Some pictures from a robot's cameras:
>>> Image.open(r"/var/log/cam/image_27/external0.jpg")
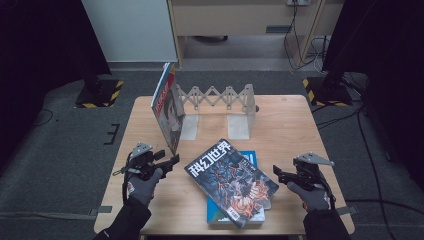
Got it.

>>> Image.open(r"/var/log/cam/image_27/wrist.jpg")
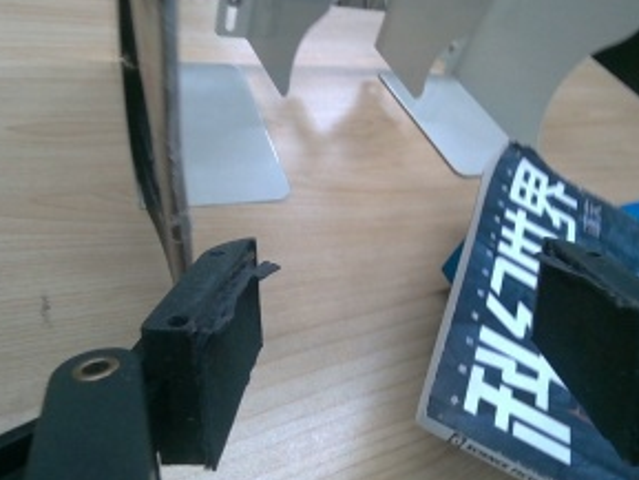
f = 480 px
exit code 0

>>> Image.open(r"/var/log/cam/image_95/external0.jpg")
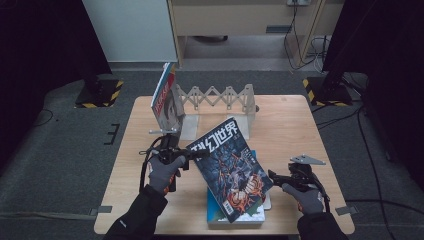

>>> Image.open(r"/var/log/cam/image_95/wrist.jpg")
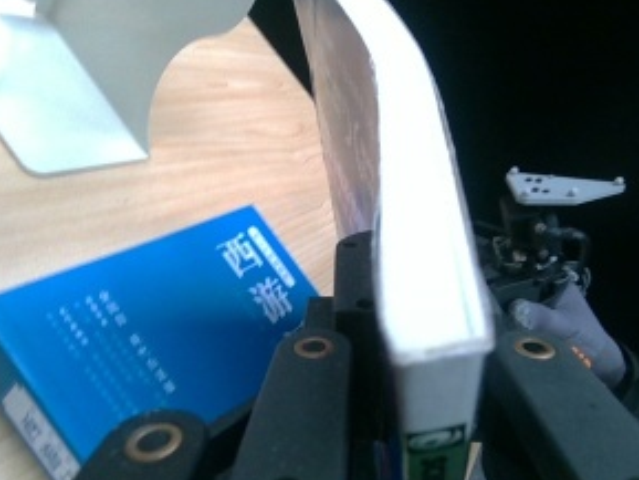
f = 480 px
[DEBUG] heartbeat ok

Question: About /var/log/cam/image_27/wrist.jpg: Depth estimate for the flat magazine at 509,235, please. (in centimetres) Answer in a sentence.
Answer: The camera is separated from the flat magazine at 509,235 by 23.0 cm.

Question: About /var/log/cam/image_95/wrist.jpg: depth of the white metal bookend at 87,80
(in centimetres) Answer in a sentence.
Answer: The camera's distance to the white metal bookend at 87,80 comes out to 35.8 cm.

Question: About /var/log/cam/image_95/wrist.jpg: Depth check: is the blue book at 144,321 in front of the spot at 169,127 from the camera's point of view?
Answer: Yep.

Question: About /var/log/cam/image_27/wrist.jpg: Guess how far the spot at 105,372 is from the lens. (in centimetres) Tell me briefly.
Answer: The depth of the spot at 105,372 is 6.7 cm.

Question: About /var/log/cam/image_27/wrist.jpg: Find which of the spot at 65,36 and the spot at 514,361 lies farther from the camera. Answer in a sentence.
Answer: Of the spot at 65,36 and the spot at 514,361, the more distant from the viewpoint is the spot at 65,36.

